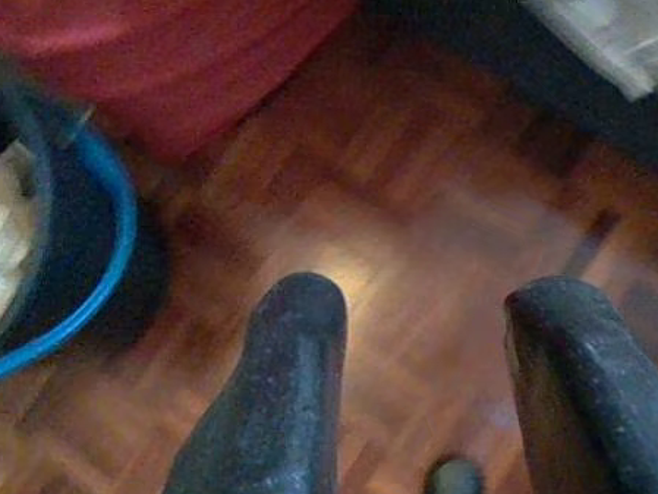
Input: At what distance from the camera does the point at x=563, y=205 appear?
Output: Approx. 678 millimetres.
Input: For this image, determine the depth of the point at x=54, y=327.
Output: Approx. 590 millimetres.
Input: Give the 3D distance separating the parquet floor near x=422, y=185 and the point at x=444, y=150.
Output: Approx. 52 millimetres.
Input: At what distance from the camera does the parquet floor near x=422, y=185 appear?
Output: Approx. 719 millimetres.
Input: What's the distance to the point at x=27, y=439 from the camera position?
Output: Approx. 765 millimetres.
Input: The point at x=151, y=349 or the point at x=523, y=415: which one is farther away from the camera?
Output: The point at x=151, y=349.
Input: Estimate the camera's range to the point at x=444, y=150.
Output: Approx. 722 millimetres.
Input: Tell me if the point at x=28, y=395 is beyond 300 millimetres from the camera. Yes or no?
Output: Yes.
